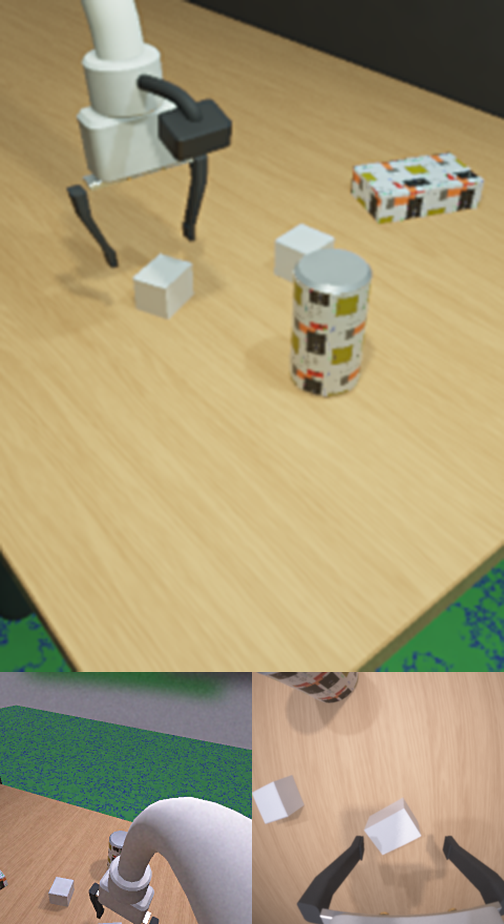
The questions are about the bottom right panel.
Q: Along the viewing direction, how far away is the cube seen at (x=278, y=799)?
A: 193 millimeters.
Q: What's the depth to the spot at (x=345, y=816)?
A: 240 millimeters.
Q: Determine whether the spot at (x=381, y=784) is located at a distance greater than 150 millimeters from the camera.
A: Yes.
